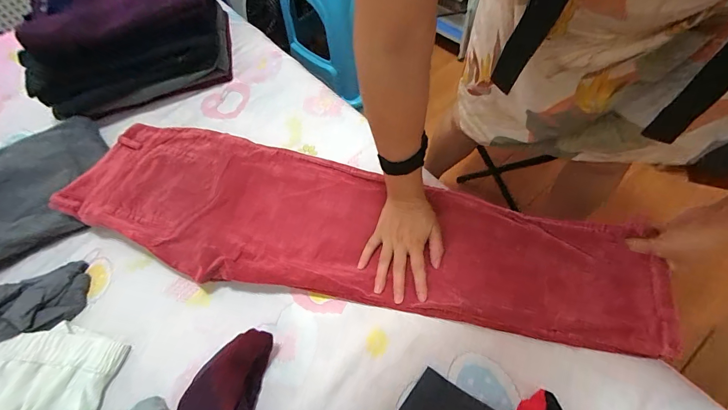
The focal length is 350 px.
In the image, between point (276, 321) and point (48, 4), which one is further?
point (48, 4)

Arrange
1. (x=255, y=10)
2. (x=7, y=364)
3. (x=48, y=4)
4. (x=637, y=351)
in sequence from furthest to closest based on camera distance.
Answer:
(x=255, y=10), (x=48, y=4), (x=7, y=364), (x=637, y=351)

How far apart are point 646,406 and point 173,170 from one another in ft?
2.46

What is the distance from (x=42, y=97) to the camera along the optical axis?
658mm

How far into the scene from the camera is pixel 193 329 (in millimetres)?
505

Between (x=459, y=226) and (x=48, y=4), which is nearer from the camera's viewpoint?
(x=459, y=226)

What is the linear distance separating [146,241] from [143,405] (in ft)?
0.76

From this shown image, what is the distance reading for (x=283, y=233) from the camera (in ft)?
1.80

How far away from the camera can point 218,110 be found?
713 millimetres

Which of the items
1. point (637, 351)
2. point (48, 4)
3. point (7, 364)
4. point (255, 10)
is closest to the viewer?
point (637, 351)

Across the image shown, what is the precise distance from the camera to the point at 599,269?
0.48 m

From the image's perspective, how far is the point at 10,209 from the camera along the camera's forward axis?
1.950ft

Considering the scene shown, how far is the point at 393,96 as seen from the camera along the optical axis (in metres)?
0.38

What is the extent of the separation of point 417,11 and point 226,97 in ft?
1.76

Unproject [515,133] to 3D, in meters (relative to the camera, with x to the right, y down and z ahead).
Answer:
(0.261, -0.124, 0.602)

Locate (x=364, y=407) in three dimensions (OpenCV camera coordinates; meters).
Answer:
(0.001, 0.252, 0.435)

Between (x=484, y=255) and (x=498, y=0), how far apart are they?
363 mm

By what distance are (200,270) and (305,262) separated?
0.15 metres

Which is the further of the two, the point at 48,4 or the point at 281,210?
the point at 48,4

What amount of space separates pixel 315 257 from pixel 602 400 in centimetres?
39.7

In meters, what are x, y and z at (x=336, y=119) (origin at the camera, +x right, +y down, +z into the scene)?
(-0.053, -0.163, 0.664)

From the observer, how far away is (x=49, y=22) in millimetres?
639

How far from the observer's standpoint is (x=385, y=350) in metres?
0.46
